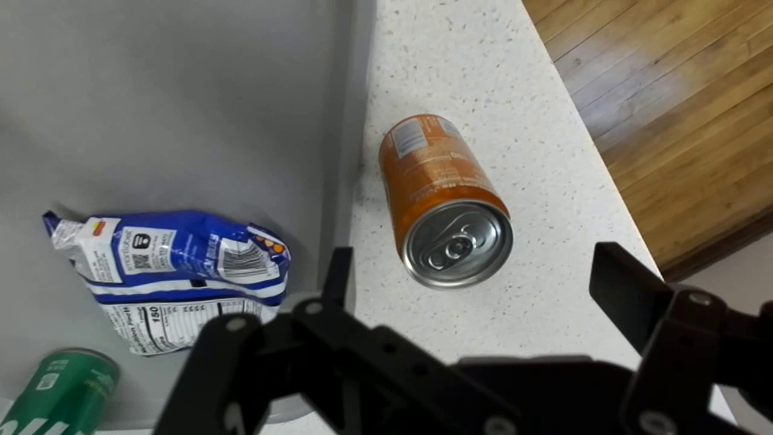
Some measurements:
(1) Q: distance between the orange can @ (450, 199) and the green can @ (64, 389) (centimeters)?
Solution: Roughly 31.4 cm in a straight line.
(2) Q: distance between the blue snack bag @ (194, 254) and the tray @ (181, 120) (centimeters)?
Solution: Roughly 7.9 cm in a straight line.
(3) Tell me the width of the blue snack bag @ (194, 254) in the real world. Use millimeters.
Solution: Approximately 124 mm.
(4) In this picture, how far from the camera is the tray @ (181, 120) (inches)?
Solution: Maybe 10.1 in.
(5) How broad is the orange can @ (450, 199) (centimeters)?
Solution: I'd say 5.1 cm.
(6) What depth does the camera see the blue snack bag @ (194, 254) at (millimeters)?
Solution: That's 263 mm.
